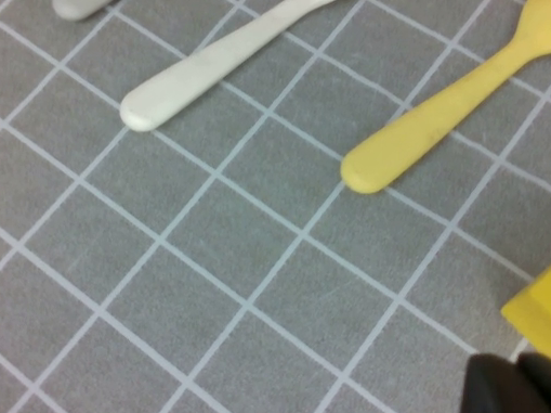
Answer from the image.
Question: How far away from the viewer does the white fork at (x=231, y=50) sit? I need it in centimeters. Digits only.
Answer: 30.7

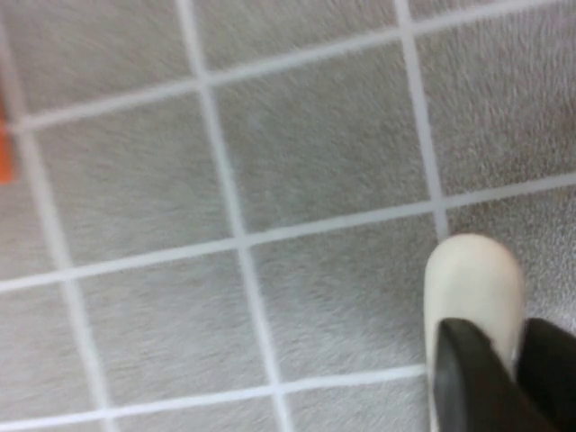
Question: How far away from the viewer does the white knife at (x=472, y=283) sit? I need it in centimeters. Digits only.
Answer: 12.9

